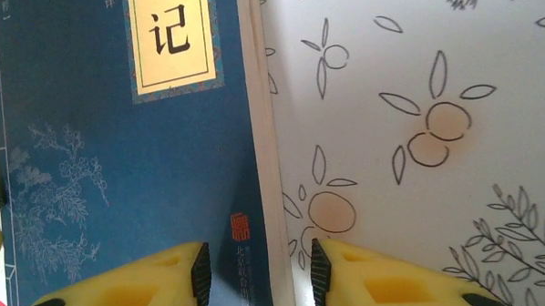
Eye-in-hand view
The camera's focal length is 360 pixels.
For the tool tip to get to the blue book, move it 2 in to the left, 1 in up and 1 in forward.
